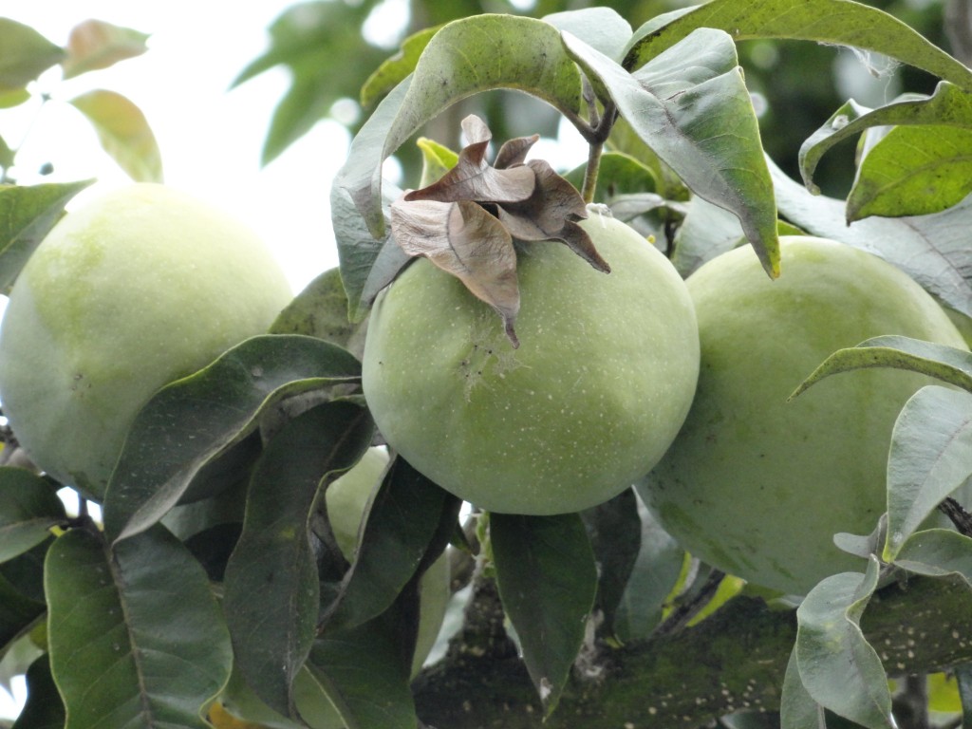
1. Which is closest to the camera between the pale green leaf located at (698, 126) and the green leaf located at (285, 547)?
pale green leaf
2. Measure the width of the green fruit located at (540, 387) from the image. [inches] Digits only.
2.8
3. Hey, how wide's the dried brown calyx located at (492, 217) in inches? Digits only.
1.9
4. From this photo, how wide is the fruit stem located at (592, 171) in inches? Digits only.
0.1
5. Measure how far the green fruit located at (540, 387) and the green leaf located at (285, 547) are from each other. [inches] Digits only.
3.3
